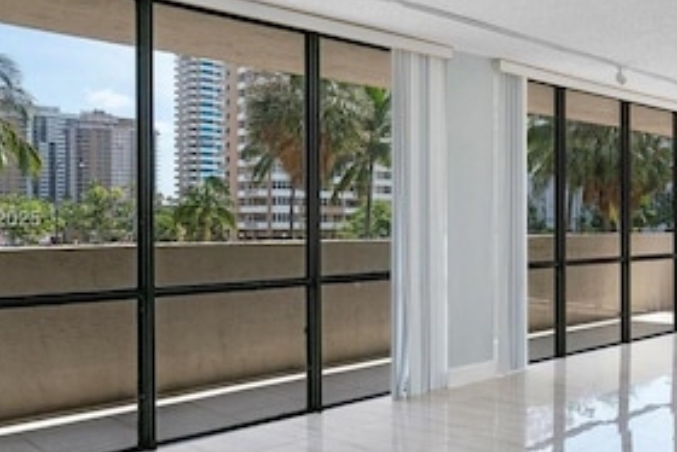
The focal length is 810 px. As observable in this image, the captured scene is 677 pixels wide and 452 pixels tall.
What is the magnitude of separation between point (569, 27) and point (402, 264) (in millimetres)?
2240

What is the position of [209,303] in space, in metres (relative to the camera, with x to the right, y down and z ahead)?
(-1.03, 0.65, 7.20)

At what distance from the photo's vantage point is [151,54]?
216 inches

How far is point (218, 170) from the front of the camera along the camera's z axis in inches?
266

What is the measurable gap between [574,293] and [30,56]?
19.1 ft

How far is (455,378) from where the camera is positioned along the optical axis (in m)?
6.90

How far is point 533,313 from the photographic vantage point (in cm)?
836

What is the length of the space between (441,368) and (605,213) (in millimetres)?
3283

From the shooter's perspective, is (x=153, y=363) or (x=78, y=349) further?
(x=78, y=349)

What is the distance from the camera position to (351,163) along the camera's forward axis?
723 cm

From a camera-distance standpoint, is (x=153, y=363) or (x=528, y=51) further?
(x=528, y=51)

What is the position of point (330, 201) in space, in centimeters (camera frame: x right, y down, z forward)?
(-4, -21, 714)

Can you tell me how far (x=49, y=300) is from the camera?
200 inches

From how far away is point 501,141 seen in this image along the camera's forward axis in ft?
23.9

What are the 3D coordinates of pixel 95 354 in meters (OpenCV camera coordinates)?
(-1.77, 0.97, 6.69)

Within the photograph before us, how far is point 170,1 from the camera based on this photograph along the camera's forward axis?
5.49m

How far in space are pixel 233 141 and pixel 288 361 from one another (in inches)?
84.6

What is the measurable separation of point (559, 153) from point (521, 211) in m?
1.15

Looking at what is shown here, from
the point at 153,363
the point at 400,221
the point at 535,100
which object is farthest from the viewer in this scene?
the point at 535,100

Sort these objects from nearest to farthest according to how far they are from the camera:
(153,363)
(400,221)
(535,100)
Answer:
(153,363) < (400,221) < (535,100)

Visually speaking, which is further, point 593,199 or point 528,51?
point 593,199

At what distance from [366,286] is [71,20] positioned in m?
3.64

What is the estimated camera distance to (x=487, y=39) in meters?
6.46
